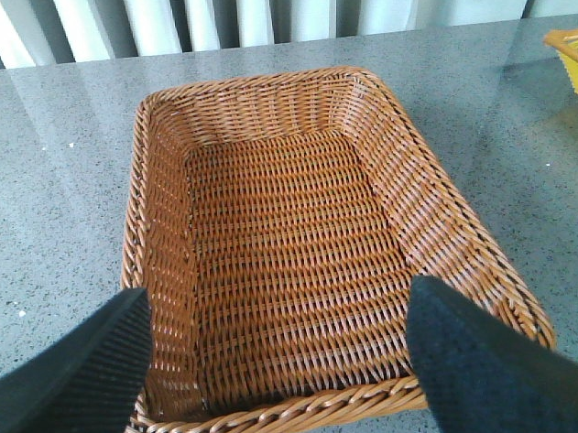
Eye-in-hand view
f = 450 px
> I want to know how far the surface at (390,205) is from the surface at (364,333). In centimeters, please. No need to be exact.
approximately 12 centimeters
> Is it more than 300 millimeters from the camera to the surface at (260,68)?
yep
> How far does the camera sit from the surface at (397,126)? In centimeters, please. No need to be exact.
approximately 40 centimeters
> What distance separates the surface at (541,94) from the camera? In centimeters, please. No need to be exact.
approximately 55 centimeters
